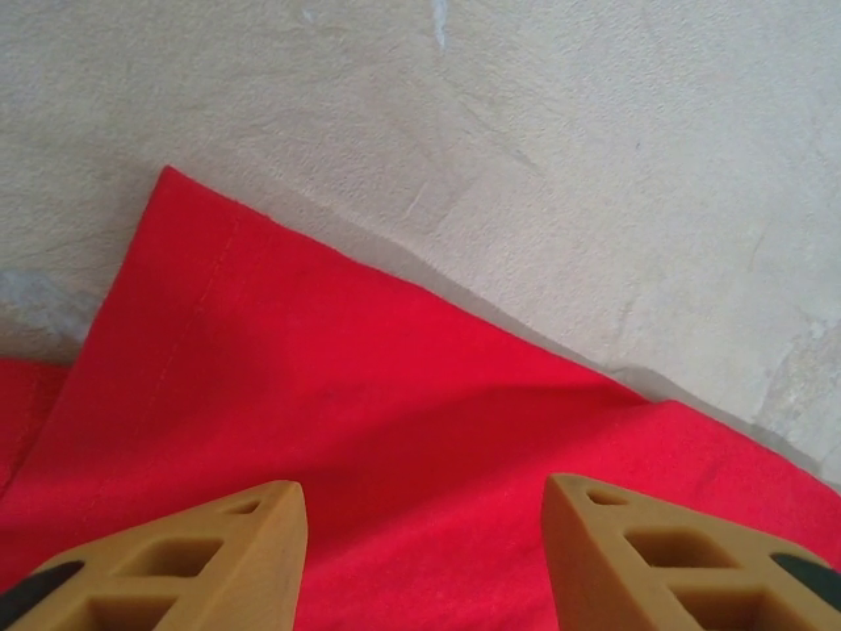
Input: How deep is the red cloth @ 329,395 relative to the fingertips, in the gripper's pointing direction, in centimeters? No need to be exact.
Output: 3 cm.
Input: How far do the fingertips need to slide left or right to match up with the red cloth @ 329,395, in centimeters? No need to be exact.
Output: Left: 2 cm.
